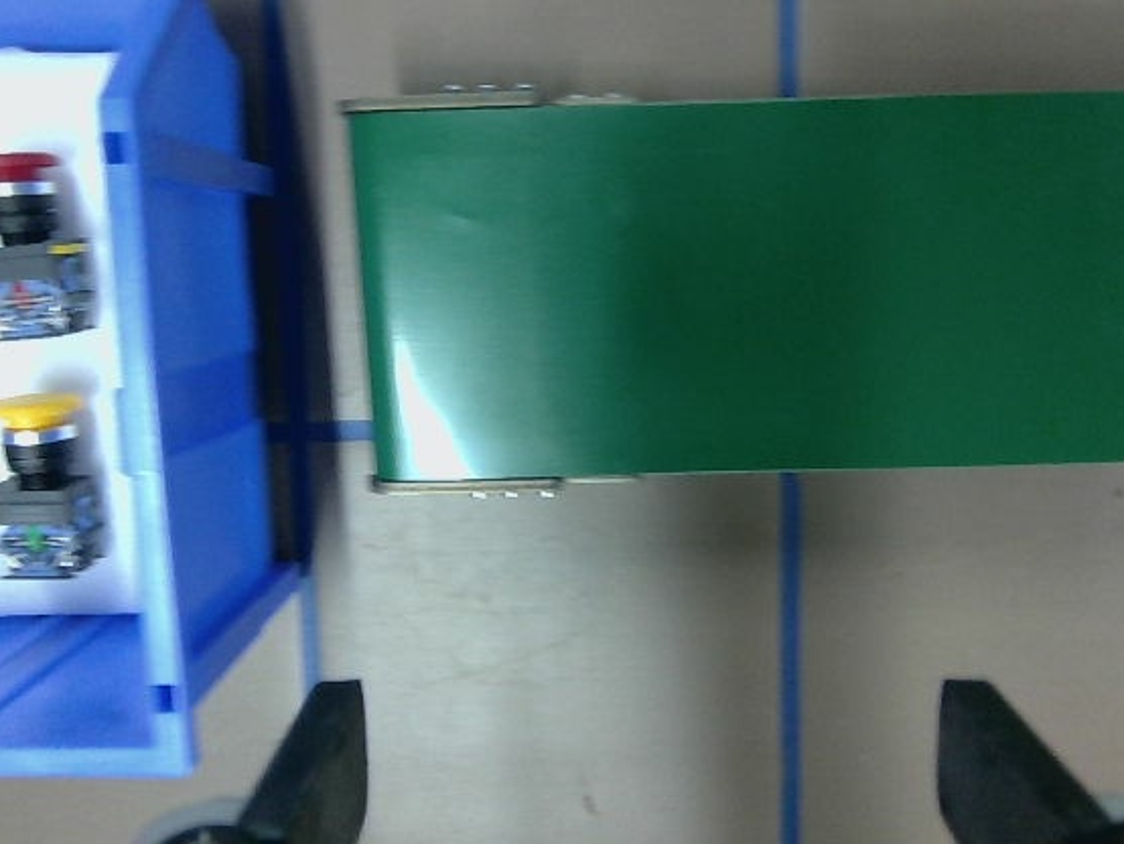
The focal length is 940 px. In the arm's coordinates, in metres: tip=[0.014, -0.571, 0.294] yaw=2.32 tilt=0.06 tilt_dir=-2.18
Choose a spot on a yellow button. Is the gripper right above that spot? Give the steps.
Yellow button: at (29, 412)
Going straight down, the gripper lands at: (629, 466)
Gap right in the picture ≈ -0.255 m
Gap up in the picture ≈ 0.028 m
Picture right, in the arm's axes = (cos(yaw), sin(yaw)) = (cos(2.32), sin(2.32)) = (-0.681, 0.732)
Picture up, in the arm's axes = (-sin(yaw), cos(yaw)) = (-0.732, -0.681)
Move = gap right × picture right + gap up × picture up = -0.255 × (-0.681, 0.732) + 0.028 × (-0.732, -0.681) = (0.153, -0.206) m
Goal = tip + move = (0.014, -0.571) + (0.153, -0.206) = (0.167, -0.777) m
Length of the move = √(0.153² + (-0.206)²) = 0.257 m
Lined up (within 0.02 m)? 0.257 ≥ 0.02, so no
